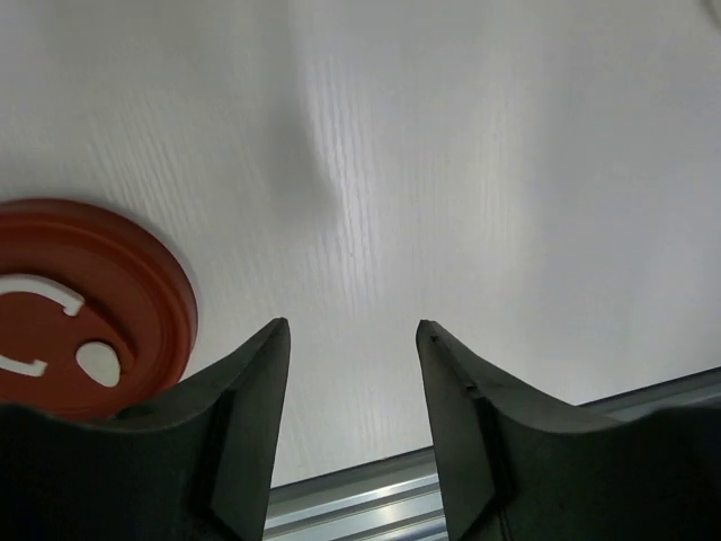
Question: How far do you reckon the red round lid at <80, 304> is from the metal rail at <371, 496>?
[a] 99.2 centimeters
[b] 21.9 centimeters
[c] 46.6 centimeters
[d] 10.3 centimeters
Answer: [b] 21.9 centimeters

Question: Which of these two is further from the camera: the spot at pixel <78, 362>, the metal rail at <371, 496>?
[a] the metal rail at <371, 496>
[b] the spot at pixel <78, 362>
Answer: [a] the metal rail at <371, 496>

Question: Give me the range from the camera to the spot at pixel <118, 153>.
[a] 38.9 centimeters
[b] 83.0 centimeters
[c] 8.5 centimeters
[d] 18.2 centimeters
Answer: [d] 18.2 centimeters

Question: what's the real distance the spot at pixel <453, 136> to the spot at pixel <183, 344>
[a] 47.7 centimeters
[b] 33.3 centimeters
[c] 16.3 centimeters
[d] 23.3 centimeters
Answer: [c] 16.3 centimeters

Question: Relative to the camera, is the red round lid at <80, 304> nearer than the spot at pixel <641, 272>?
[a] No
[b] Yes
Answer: [b] Yes

